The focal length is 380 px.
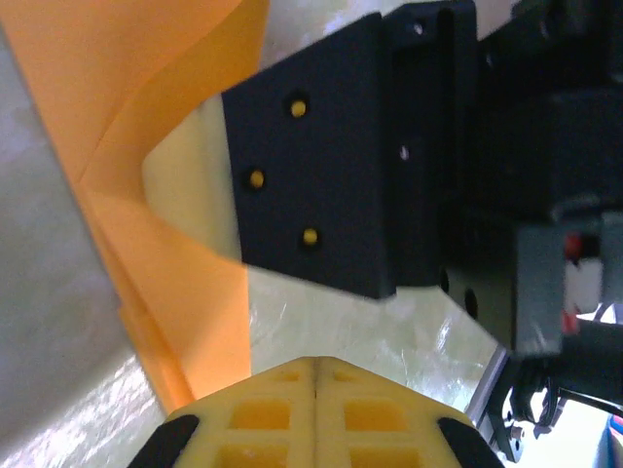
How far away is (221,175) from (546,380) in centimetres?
33.8

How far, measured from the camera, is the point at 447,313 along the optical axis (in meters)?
0.235

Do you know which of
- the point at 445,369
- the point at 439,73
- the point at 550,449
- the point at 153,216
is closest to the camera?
the point at 439,73

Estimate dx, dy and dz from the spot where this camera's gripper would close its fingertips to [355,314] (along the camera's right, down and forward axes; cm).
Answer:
(1.9, 0.7, 8.0)

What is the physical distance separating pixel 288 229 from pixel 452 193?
38 millimetres

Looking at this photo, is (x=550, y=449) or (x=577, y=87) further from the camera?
(x=550, y=449)

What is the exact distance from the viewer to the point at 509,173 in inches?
2.70

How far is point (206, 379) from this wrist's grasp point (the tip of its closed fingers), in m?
0.050

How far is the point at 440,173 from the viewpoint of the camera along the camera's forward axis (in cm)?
8.8

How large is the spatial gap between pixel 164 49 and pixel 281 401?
0.103 m

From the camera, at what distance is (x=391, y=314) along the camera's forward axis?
195mm

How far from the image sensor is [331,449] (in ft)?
0.183

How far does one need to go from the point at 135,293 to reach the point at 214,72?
0.073 m

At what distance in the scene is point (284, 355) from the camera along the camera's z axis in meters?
0.148

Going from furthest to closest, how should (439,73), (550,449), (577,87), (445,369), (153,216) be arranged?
(550,449), (445,369), (153,216), (439,73), (577,87)

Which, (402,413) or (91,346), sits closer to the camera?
(402,413)

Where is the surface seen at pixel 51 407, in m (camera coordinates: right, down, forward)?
(-0.066, 0.044, 0.096)

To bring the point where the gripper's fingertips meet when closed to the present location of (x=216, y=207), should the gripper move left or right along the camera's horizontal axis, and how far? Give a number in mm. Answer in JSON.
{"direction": "left", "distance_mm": 22}

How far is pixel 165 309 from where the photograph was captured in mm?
115

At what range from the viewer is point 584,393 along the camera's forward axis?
29.7 centimetres

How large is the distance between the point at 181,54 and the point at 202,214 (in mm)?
60

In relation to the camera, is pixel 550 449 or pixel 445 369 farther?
pixel 550 449

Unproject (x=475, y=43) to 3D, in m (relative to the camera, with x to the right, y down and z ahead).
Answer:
(0.034, -0.040, 0.079)

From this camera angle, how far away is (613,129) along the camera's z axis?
0.184 feet

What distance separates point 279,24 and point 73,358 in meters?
0.128

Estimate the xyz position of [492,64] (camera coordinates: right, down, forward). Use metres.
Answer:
(0.039, -0.037, 0.082)

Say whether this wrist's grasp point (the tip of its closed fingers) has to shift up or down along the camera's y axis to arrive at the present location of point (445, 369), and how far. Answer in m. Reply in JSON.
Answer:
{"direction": "down", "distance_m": 0.054}
